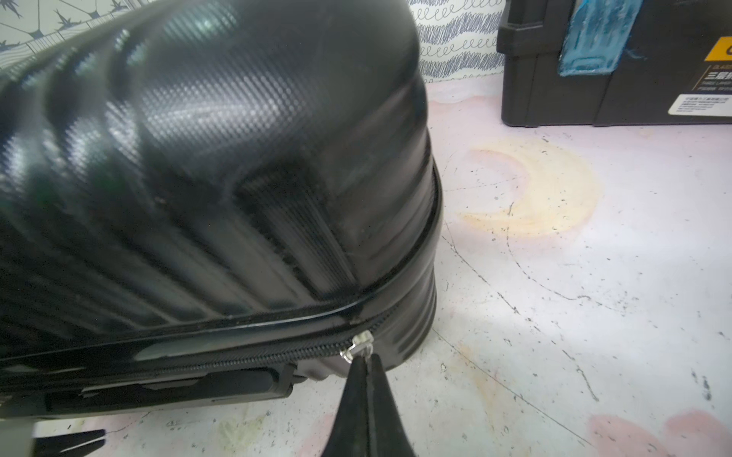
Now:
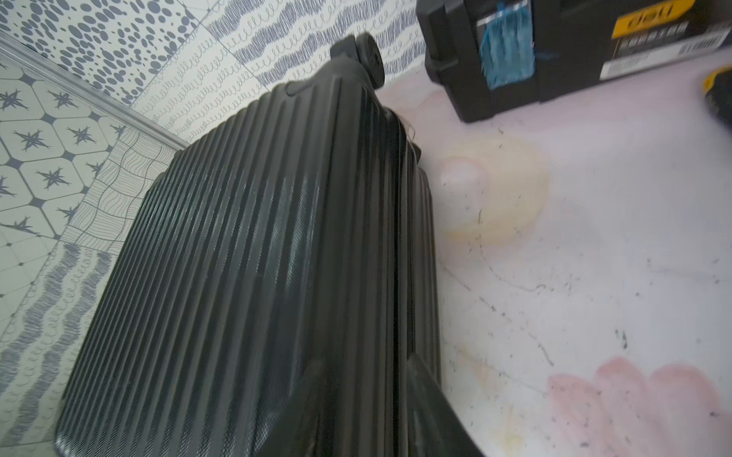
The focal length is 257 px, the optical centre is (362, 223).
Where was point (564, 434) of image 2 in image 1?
out of view
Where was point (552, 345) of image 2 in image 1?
[597, 374]
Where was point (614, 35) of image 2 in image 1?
[708, 58]
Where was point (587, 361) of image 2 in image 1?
[651, 407]
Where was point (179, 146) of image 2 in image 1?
hidden
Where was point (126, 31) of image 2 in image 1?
out of view
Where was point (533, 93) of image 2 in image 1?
[593, 108]
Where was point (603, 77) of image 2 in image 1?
[672, 112]
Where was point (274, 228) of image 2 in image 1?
out of view
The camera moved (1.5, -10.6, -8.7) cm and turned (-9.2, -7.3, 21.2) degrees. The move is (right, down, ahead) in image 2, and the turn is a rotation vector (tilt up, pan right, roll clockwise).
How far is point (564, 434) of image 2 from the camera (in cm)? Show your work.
Same point in image 1: out of view, so can't triangulate
Estimated depth ≈ 21.5 cm
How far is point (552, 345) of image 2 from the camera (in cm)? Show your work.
Same point in image 1: (597, 374)
Lens distortion: small, but non-square pixels can throw off triangulation
Estimated depth ≈ 24.0 cm
